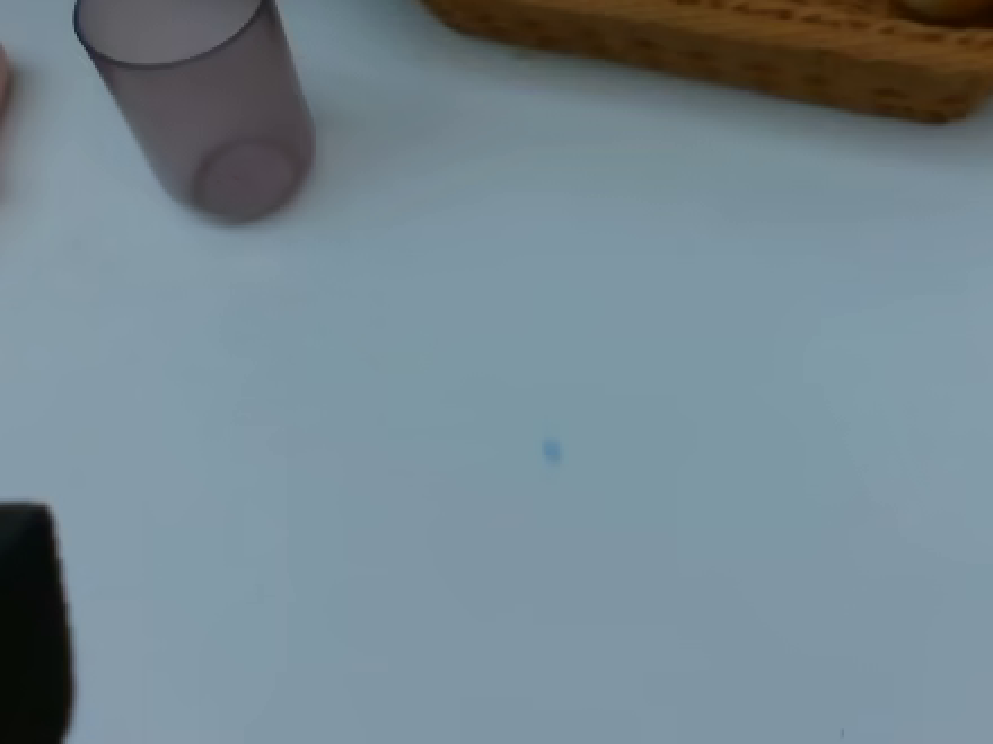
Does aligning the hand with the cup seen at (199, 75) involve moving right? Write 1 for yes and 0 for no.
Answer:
0
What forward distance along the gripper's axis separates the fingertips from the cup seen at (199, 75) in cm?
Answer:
roughly 30.6 centimetres
